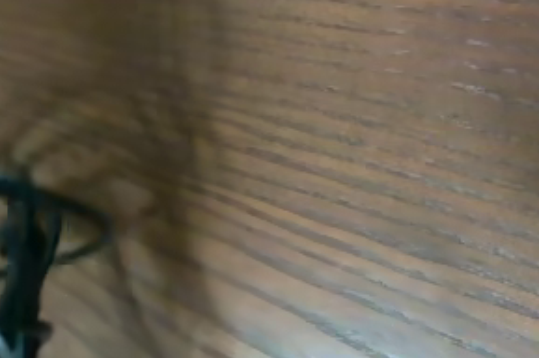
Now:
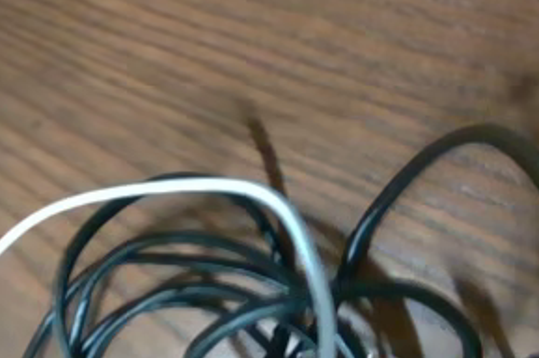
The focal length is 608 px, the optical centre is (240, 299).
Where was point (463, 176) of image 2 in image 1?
[278, 171]
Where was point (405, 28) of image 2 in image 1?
[229, 58]
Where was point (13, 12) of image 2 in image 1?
out of view
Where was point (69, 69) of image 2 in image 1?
out of view
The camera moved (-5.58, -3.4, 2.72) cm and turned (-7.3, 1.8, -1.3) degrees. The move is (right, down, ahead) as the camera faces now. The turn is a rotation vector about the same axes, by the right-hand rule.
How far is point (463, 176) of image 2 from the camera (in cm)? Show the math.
In image 1: (278, 171)
Lens distortion: small
With the camera's turn undone = (278, 171) rotated by (7.3, -1.8, 1.3) degrees = (264, 88)
Disparity in x = 264 − 463 = -199 px
Pixels from centre = 264 − 240 = 24 px
Depth = (focal length × move right − pixels from centre × move ahead) / disparity = (608 × (-5.58) − 24 × 2.72) / (-199) = (-3392.64 − 65.28) / (-199) = -3457.92 / (-199) = 17.4 cm
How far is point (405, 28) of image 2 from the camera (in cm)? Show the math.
In image 1: (229, 58)
Lens distortion: small
With the camera's turn undone = (229, 58) rotated by (7.3, -1.8, 1.3) degrees = (215, -38)
Disparity in x = 215 − 405 = -190 px
Pixels from centre = 215 − 240 = -25 px
Depth = (focal length × move right − pixels from centre × move ahead) / disparity = (608 × (-5.58) − (-25) × 2.72) / (-190) = (-3392.64 − (-68)) / (-190) = -3324.64 / (-190) = 17.5 cm
